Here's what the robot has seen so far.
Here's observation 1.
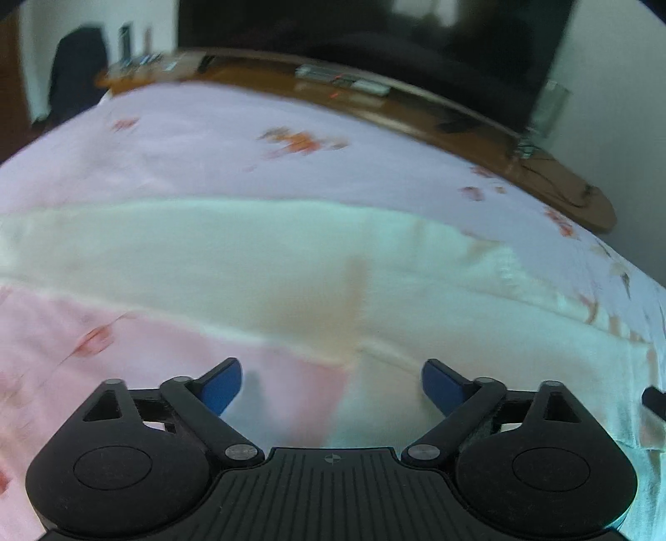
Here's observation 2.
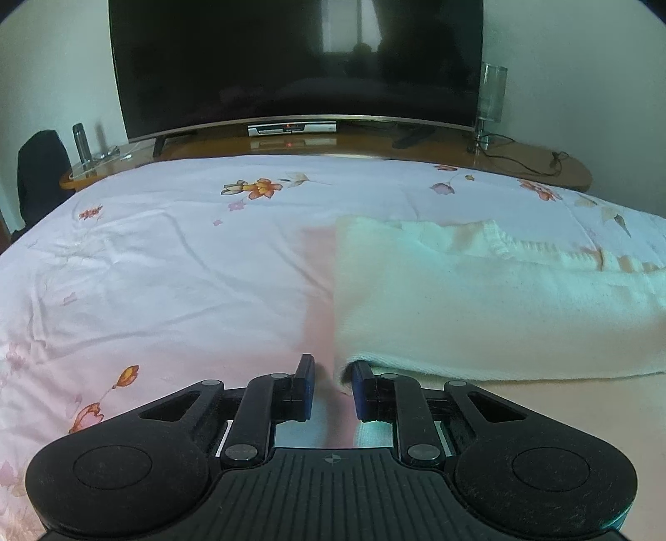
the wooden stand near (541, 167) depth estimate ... 71.7cm
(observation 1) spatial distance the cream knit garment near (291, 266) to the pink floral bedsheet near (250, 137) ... 20.4cm
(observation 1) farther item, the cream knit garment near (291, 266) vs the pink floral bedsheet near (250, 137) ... the pink floral bedsheet
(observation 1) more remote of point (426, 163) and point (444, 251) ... point (426, 163)
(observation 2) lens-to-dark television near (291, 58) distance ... 68.8cm
